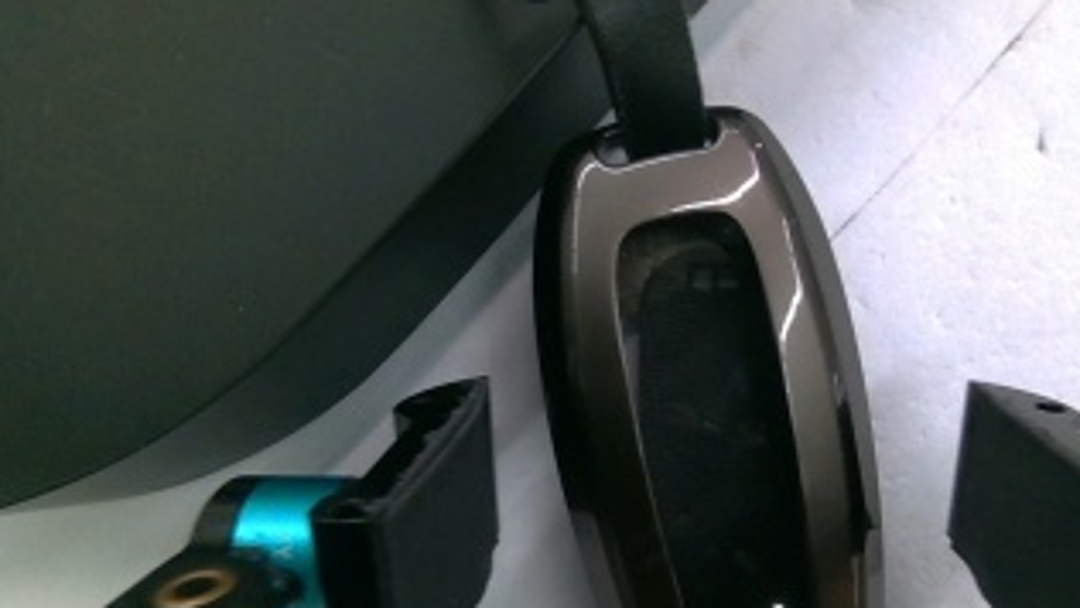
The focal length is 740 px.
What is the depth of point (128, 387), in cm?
11.5
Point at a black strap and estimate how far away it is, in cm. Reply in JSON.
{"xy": [633, 18], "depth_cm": 8.4}
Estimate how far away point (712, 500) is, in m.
0.08
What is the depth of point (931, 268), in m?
0.12
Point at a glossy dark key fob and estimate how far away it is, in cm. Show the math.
Pixel: (695, 333)
Endpoints: (563, 471), (866, 416)
Apparent span = sqrt((866 - 563)^2 + (471 - 416)^2) = 308 px
Physical span: about 3.8 cm
Depth = focal length * physical span / apparent span = 740 * 3.8 / 308 = 9.1 cm
